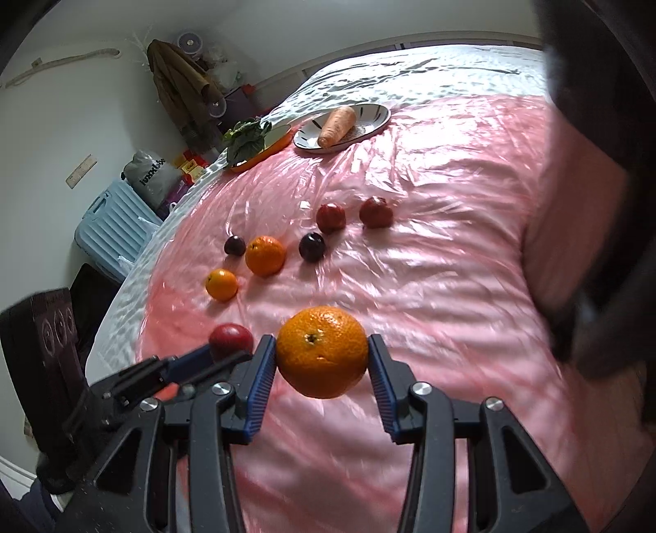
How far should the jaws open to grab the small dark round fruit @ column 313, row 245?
about 3 cm
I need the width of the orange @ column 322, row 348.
about 4 cm
